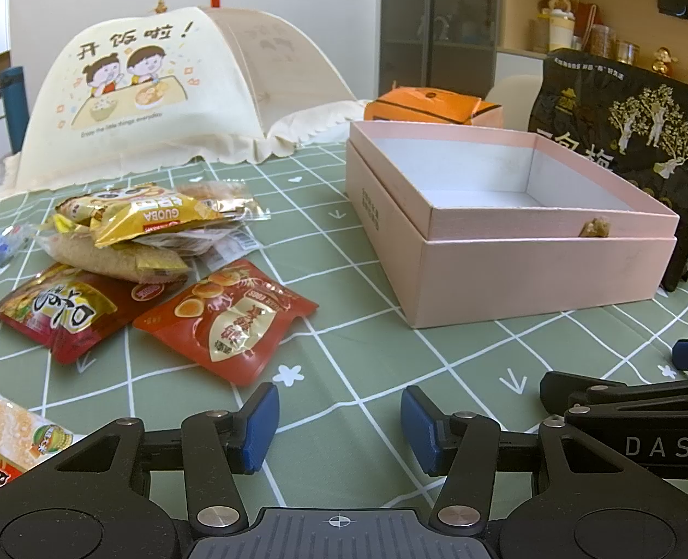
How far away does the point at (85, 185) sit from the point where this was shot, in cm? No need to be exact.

42 cm.

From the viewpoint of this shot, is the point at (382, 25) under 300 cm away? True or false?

True.

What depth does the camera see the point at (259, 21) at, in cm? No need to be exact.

66 cm.

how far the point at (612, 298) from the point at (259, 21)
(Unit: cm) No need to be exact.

74 cm.

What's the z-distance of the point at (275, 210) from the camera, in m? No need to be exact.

0.34 m.

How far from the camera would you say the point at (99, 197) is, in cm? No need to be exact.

22 cm.

